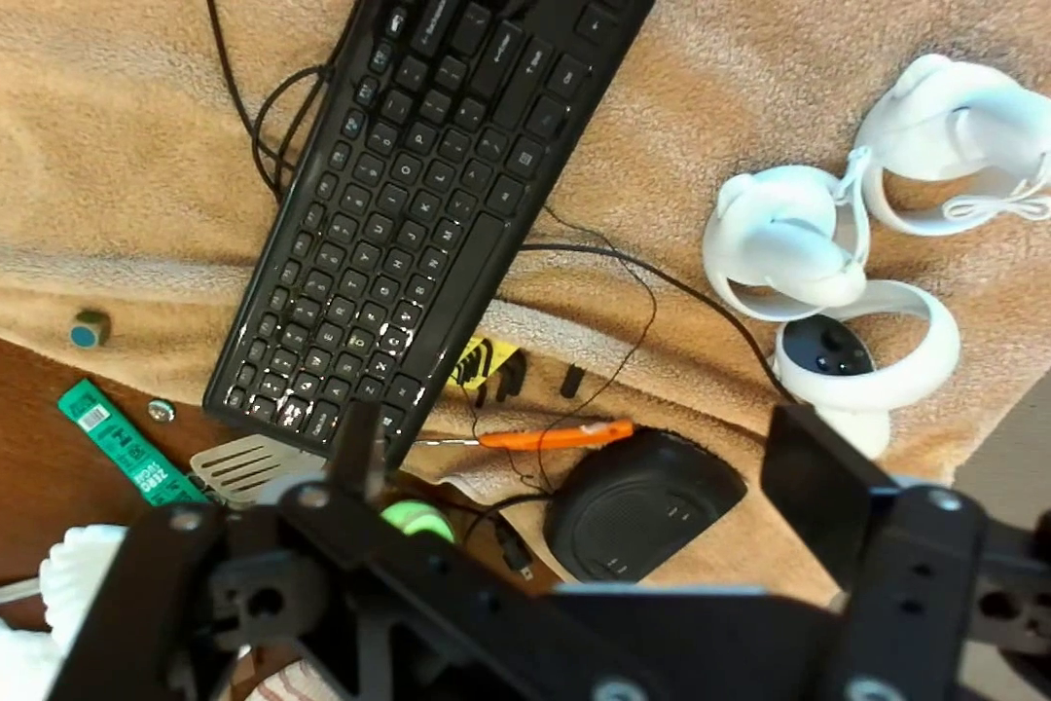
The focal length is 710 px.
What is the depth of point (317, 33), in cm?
40.5
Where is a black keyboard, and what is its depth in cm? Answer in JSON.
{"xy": [467, 79], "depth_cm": 39.0}
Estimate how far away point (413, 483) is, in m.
0.540
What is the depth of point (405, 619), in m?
0.089
